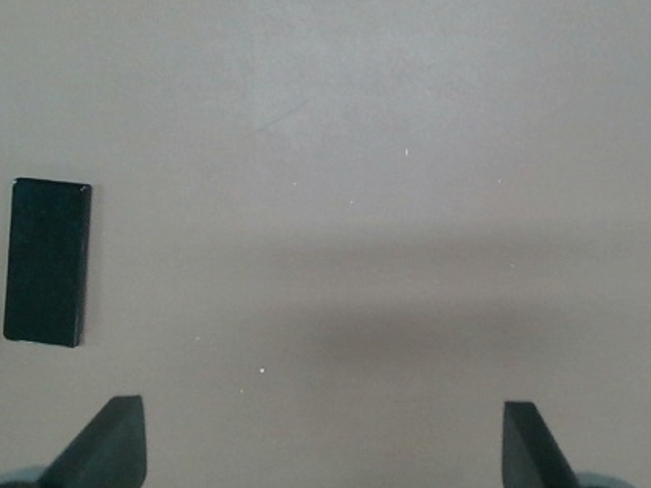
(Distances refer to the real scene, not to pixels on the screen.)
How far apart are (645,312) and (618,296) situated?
3.0 centimetres

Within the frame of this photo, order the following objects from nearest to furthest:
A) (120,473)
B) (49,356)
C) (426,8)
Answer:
(120,473) → (426,8) → (49,356)

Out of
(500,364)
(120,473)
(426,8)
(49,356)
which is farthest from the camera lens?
(49,356)

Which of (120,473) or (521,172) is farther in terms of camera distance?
(521,172)

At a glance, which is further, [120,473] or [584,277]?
[584,277]

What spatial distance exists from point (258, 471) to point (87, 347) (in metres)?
0.207

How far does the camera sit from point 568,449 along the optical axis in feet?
1.934

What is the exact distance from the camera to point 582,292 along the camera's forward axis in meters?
0.561

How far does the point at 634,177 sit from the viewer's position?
1.763 feet

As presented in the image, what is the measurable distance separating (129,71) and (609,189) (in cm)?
45.7

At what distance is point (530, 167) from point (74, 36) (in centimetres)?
43.9

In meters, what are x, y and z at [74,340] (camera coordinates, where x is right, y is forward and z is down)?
(-0.238, 0.607, 0.091)

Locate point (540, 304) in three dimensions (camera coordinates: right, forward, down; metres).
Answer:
(0.203, 0.567, 0.057)

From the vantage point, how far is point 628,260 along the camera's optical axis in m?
0.552

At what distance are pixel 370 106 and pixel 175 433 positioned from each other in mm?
371

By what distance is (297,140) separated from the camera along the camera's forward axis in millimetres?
562

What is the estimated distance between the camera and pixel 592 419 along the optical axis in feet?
1.909

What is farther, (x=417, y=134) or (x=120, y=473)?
(x=417, y=134)

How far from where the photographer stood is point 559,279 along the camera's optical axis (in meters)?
0.561

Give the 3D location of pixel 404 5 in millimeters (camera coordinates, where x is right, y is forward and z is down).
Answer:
(72, 530, -215)

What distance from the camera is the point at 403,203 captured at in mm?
563

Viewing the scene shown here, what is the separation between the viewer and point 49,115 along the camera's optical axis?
580 millimetres

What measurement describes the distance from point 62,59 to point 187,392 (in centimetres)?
33.8
